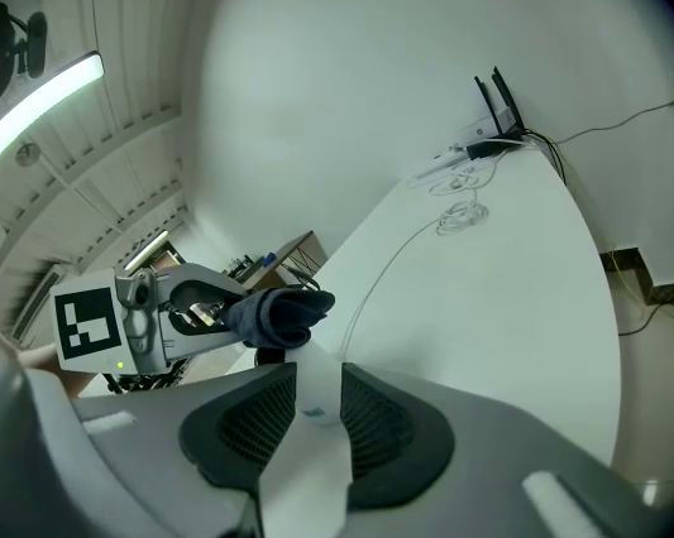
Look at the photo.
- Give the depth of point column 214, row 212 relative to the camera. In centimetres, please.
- 258.8 cm
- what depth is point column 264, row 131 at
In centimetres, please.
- 112.4 cm
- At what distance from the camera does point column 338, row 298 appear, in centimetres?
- 39.3 cm
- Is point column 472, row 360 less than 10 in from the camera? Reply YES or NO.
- YES
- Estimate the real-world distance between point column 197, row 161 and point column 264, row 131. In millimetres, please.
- 1460 mm
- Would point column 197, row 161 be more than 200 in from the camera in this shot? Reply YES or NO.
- NO
